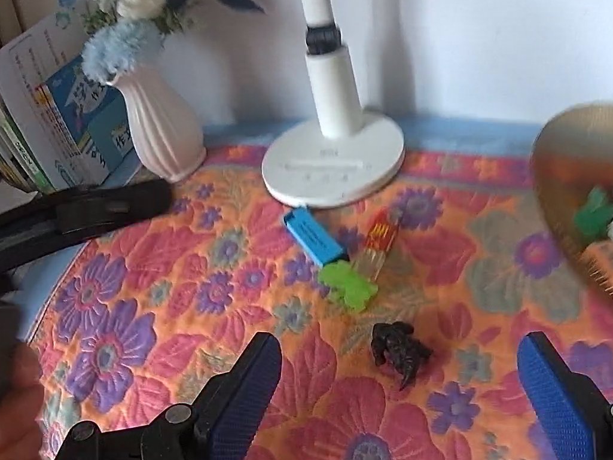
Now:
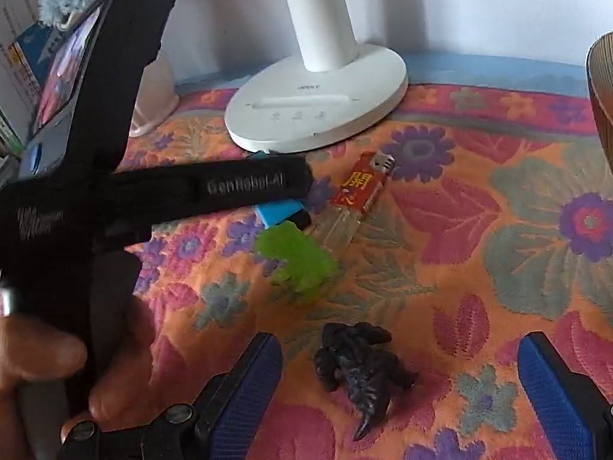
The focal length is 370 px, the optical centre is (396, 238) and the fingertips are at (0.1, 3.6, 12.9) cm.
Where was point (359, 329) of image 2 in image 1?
[397, 325]
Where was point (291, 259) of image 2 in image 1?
[347, 285]
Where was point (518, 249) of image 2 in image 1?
[488, 273]
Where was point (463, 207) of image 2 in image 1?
[451, 247]
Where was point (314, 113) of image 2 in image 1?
[338, 176]
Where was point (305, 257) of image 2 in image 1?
[357, 284]
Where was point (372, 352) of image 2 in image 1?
[407, 338]
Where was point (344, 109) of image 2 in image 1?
[361, 174]
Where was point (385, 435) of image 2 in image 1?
[416, 388]
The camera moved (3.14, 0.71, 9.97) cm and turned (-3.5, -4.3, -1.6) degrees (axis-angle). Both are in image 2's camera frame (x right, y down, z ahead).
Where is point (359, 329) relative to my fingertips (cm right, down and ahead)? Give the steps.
Match in image 1: (397, 325)
Lens distortion: small
With the camera's turn undone = (397, 325) rotated by (3.5, 4.3, 1.6) degrees = (423, 302)
Shift in x = 423 - 359 = 64 px
Pixels from centre = 423 - 396 = 27 px
Depth = (focal length * move right - pixels from centre * move ahead) / shift = (370 * 3.14 - 27 * 9.97) / 64 = (1161.8 - 269.19) / 64 = 892.61 / 64 = 13.9 cm
Right of the camera = (x - centre x) * depth / focal length = (359 - 396) * 13.9 / 370 = -1.4 cm
Down from the camera = (y - centre y) * depth / focal length = (329 - 238) * 13.9 / 370 = 3.4 cm
Offset = (right, down, depth) - fingertips = (-1.4, 3.4, 13.9) - (0.1, 3.6, 12.9) = (-1.5, -0.2, 1.0) cm
Between the fingers? maybe
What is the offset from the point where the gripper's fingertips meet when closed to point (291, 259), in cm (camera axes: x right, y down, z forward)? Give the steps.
Match in image 1: (347, 285)
Lens distortion: small
With the camera's turn undone = (347, 285) rotated by (3.5, 4.3, 1.6) degrees = (374, 261)
Shift in x = 374 - 291 = 83 px
Pixels from centre = 374 - 396 = -22 px
Depth = (focal length * move right - pixels from centre * move ahead) / shift = (370 * 3.14 - (-22) * 9.97) / 83 = (1161.8 - (-219.34)) / 83 = 1381.14 / 83 = 16.6 cm
Right of the camera = (x - centre x) * depth / focal length = (291 - 396) * 16.6 / 370 = -4.7 cm
Down from the camera = (y - centre y) * depth / focal length = (259 - 238) * 16.6 / 370 = 0.9 cm
Offset = (right, down, depth) - fingertips = (-4.7, 0.9, 16.6) - (0.1, 3.6, 12.9) = (-4.8, -2.7, 3.7) cm
Between the fingers? no
